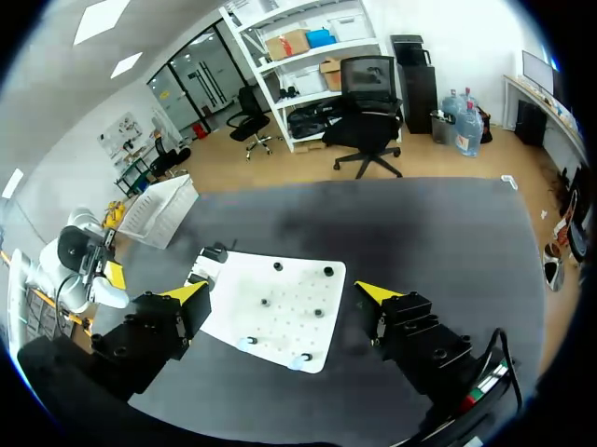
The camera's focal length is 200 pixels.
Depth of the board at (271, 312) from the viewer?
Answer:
10.1 inches
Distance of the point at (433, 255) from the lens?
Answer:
8.6 inches
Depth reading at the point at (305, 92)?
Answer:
60.1 inches
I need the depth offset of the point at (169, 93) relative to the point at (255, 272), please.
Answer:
121.8 inches
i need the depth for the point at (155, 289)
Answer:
15.2 inches
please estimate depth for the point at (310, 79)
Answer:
54.6 inches
